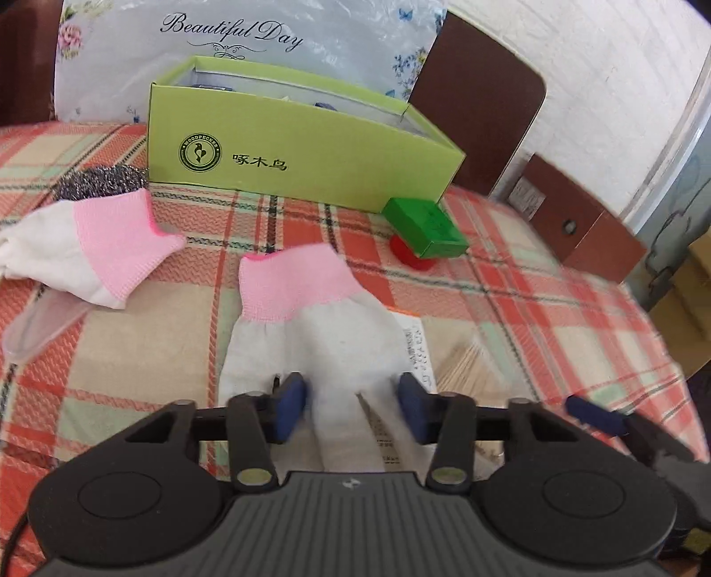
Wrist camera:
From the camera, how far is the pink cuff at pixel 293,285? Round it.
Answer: Looks like 0.19 meters.
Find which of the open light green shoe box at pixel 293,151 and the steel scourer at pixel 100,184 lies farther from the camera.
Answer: The open light green shoe box is deeper.
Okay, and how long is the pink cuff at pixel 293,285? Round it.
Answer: It comes to about 0.07 meters.
